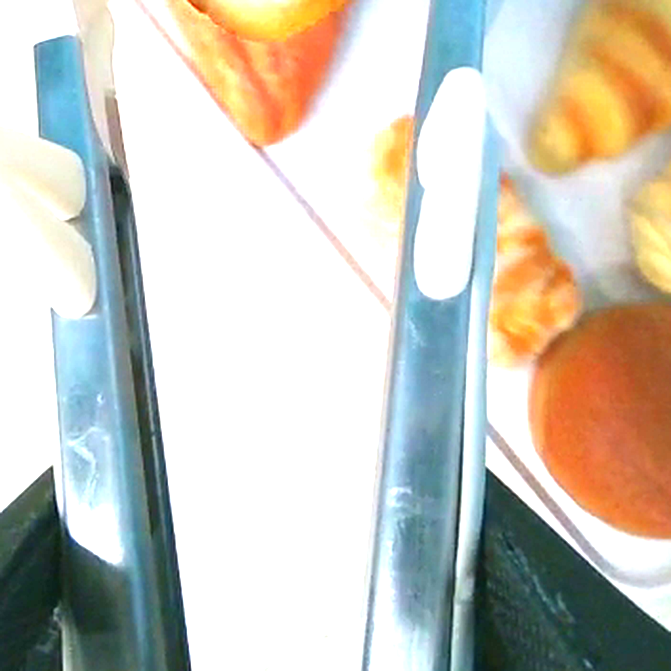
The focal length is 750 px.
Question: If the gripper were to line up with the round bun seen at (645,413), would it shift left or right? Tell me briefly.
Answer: Right!

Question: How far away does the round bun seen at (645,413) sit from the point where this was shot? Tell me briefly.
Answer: About 29.1 centimetres from the camera.

